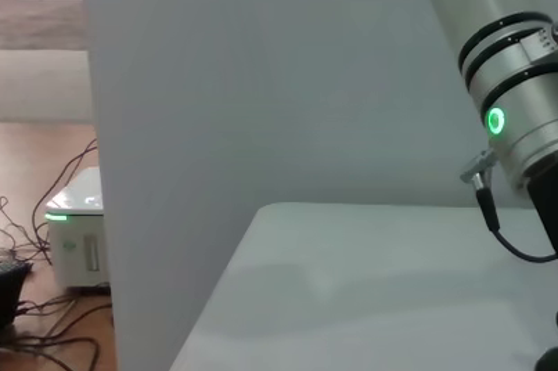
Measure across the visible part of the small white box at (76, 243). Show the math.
Real size ~ 31.9 cm
Opposite edges: (71, 180), (81, 289)
Size in pixels = sqrt((81 - 71)**2 + (289 - 180)**2) = 109 px
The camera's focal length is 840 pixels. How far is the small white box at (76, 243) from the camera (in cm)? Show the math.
Depth = focal length * real size / size in pixels = 840 * 31.9 / 109 = 245.8 cm
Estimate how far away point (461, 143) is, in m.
0.817
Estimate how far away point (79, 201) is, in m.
2.306
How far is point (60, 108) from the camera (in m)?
4.021
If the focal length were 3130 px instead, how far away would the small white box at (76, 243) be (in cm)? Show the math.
Depth = focal length * real size / size in pixels = 3130 * 31.9 / 109 = 916.0 cm
